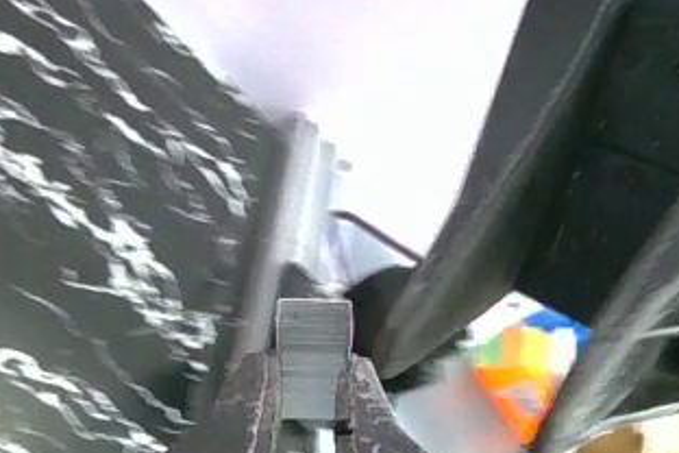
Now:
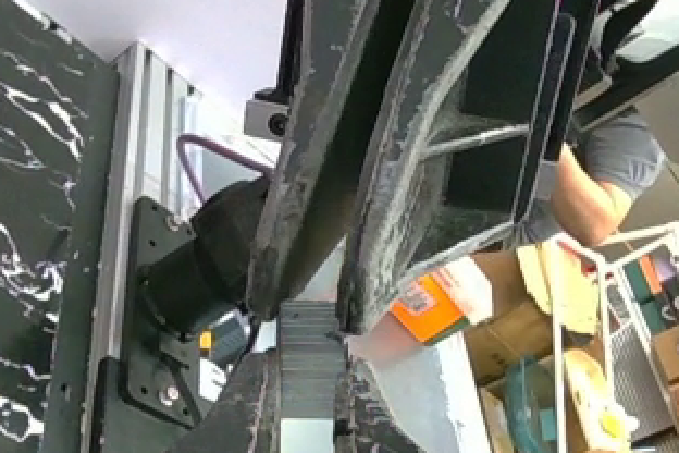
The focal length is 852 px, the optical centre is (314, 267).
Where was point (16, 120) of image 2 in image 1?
[191, 175]
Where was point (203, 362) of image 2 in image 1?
[325, 432]
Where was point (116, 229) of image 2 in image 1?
[265, 290]
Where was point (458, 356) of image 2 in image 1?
out of view
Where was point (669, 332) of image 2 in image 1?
out of view
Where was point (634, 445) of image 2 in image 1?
out of view
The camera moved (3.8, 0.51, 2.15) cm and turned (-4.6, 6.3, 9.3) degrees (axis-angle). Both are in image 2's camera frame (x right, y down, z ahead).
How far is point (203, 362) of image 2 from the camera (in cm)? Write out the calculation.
Same point in image 1: (325, 432)
Lens distortion: small
Corrected for the turn = (325, 432) rotated by (4.6, -6.3, -9.3) degrees = (253, 366)
Disparity in x = 253 - 203 = 50 px
Pixels from centre = 253 - 314 = -61 px
Depth = (focal length * move right - pixels from centre * move ahead) / disparity = (852 * 3.8 - (-61) * 2.15) / 50 = (3237.6 - (-131.15)) / 50 = 3368.75 / 50 = 67.4 cm
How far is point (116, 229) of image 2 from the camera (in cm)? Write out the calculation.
Same point in image 1: (265, 290)
Lens distortion: small
Corrected for the turn = (265, 290) rotated by (4.6, -6.3, -9.3) degrees = (169, 237)
Disparity in x = 169 - 116 = 53 px
Pixels from centre = 169 - 314 = -145 px
Depth = (focal length * move right - pixels from centre * move ahead) / disparity = (852 * 3.8 - (-145) * 2.15) / 53 = (3237.6 - (-311.75)) / 53 = 3549.35 / 53 = 67.0 cm
